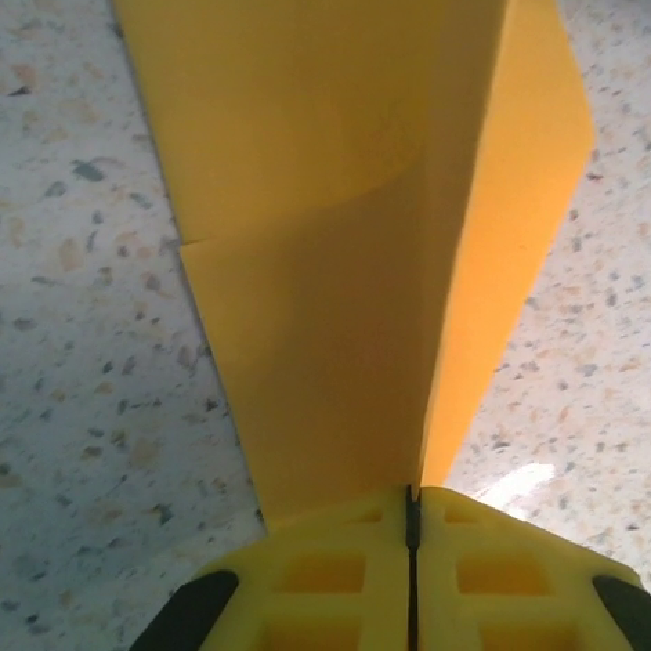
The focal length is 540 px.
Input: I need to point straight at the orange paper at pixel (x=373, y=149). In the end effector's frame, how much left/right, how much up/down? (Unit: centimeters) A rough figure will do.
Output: The alignment correction needed for the orange paper at pixel (x=373, y=149) in the gripper's frame is 1 centimeter to the left and 5 centimeters up.
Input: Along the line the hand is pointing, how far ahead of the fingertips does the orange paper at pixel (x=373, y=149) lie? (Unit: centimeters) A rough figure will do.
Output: The orange paper at pixel (x=373, y=149) is 5 centimeters ahead.
